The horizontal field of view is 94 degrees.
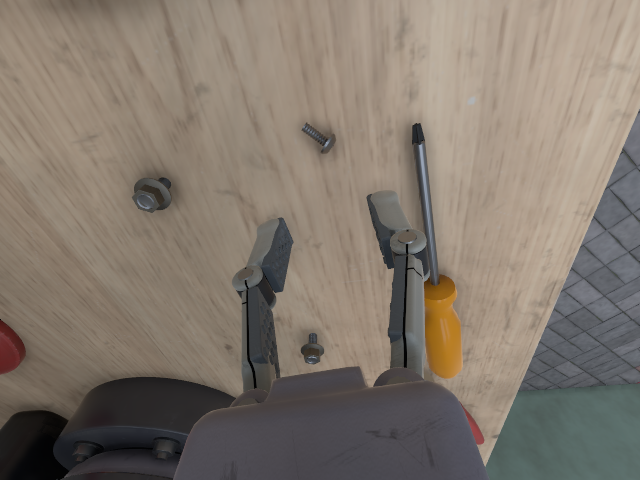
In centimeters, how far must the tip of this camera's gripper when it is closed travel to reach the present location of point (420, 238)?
4.4

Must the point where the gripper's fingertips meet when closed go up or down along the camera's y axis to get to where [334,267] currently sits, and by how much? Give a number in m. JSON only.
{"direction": "down", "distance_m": 0.020}

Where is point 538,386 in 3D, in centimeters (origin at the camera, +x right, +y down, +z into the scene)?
(142.3, 95.4, 193.1)

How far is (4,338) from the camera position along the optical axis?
24.6 cm

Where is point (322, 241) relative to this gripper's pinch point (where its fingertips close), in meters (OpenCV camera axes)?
(-0.002, 0.002, 0.063)

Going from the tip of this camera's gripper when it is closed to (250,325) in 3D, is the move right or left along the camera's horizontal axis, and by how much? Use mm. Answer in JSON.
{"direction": "left", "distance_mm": 25}

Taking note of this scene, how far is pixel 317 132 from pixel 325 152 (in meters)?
0.010

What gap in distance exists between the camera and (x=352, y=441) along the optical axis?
4.8 centimetres

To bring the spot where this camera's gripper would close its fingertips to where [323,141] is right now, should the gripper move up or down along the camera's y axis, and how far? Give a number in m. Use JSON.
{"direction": "up", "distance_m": 0.048}

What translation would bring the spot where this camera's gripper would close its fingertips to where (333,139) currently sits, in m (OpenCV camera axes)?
(0.003, -0.048, 0.017)

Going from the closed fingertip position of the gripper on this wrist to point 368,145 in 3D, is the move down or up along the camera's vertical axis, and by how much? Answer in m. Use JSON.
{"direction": "up", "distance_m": 0.048}

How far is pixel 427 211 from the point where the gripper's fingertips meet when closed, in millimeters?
65

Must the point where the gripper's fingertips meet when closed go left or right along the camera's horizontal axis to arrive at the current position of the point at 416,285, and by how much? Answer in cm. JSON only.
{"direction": "right", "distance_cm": 2.4}

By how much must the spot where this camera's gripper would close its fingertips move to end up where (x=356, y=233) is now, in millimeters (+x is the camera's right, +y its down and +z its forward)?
(20, -3, 59)

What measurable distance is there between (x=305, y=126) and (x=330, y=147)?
1.6cm

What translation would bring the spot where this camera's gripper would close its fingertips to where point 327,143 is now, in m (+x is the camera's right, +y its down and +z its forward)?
(0.000, -0.046, 0.015)

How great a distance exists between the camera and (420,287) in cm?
8.7

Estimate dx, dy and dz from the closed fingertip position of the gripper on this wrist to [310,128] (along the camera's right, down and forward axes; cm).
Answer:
(-0.8, -5.4, 1.8)

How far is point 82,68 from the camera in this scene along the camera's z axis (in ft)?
0.451
